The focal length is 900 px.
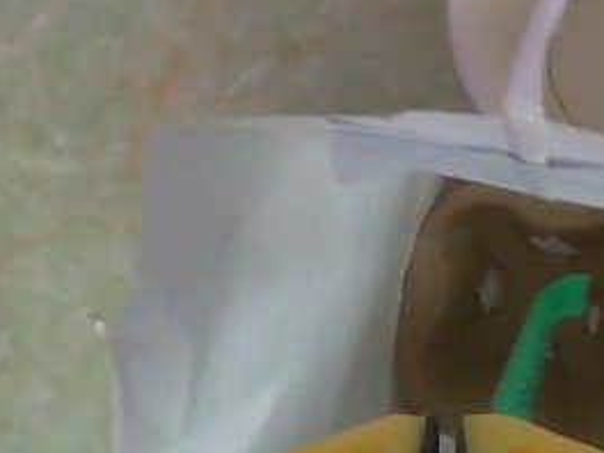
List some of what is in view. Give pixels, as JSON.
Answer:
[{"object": "green straw", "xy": [541, 342]}]

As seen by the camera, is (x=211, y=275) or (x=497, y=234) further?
(x=497, y=234)

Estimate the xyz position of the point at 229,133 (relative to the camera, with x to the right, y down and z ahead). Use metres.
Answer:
(-0.011, -0.015, 0.147)

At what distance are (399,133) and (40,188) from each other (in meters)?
0.374

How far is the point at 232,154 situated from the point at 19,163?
36.2 cm

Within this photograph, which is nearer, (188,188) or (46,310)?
(188,188)

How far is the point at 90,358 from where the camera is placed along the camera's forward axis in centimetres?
47.6

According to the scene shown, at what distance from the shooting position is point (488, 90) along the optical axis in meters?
0.183

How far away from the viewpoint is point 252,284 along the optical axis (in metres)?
0.177

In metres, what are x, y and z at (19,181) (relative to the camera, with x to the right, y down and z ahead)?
(-0.143, -0.024, 0.487)

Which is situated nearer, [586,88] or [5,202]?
[586,88]

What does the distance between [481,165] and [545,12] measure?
1.05 inches

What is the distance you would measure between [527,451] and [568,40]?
21.6 centimetres

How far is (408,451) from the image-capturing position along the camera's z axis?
0.083 meters

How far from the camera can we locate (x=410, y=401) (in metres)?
0.380

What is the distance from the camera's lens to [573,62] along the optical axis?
27.4 cm

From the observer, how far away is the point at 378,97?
1.352 ft

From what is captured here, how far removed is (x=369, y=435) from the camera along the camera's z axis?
87 millimetres
